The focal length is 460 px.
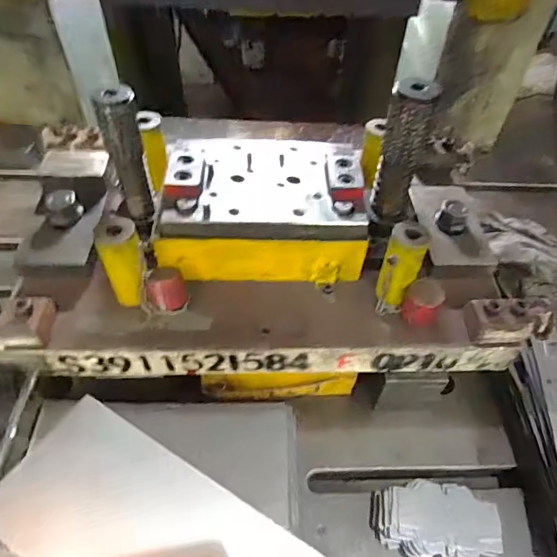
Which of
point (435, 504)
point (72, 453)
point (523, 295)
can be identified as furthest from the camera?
point (523, 295)

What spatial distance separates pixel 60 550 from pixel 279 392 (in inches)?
11.12

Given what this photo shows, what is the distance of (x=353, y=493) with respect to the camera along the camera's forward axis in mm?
500

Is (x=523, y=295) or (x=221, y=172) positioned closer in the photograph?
(x=221, y=172)

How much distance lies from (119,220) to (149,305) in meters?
0.096

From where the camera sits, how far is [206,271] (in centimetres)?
53.2

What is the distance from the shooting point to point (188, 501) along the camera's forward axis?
0.373 metres

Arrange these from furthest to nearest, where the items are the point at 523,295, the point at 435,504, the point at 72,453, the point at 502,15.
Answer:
the point at 523,295
the point at 435,504
the point at 72,453
the point at 502,15

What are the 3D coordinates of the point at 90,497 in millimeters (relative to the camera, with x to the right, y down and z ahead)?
(-148, 173, 355)

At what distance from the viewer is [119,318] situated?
1.639 feet

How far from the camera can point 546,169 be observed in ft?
3.710

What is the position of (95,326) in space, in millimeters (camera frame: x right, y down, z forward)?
(-196, 53, 497)

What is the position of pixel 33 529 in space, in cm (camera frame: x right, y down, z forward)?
(-18.1, 18.6, 33.2)

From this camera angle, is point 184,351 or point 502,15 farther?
point 184,351

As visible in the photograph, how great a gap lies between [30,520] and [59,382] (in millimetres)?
274

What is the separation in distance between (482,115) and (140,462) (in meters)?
0.907

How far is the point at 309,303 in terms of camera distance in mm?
523

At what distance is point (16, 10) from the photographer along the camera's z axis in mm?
831

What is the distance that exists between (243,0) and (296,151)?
0.781ft

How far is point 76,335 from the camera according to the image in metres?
0.496

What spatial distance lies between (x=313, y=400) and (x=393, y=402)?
0.106 m

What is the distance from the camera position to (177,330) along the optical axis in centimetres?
50.1

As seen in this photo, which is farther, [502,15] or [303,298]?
[303,298]
